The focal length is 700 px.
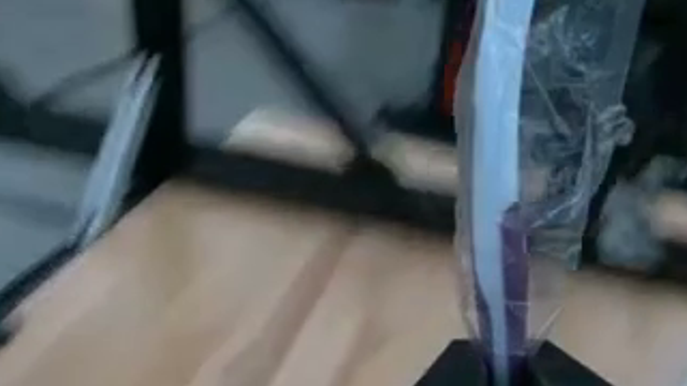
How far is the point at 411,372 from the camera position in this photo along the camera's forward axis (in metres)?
0.440

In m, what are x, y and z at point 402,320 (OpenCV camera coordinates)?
(0.043, 0.091, 0.488)

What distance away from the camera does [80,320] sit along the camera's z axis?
1.541 feet

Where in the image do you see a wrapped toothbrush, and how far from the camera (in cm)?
[539,95], 9.3 cm

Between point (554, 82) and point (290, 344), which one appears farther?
point (290, 344)

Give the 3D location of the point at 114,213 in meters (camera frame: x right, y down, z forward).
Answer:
(-0.181, 0.018, 0.583)

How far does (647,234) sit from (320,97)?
0.296m

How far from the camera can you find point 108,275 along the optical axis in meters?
0.515

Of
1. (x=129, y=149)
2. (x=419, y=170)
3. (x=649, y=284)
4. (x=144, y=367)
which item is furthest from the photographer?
(x=419, y=170)

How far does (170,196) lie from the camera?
0.629 m

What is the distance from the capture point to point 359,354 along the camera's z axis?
0.453m

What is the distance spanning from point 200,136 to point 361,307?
275 mm

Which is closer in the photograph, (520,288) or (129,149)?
(520,288)

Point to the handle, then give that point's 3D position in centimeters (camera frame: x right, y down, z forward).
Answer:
(497, 342), at (2.2, 2.1, 9.6)

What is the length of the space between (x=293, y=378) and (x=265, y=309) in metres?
0.071

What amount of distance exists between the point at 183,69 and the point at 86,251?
0.561 ft

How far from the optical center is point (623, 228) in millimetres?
567

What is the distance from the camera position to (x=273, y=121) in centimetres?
76.2

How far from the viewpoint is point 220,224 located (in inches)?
23.22
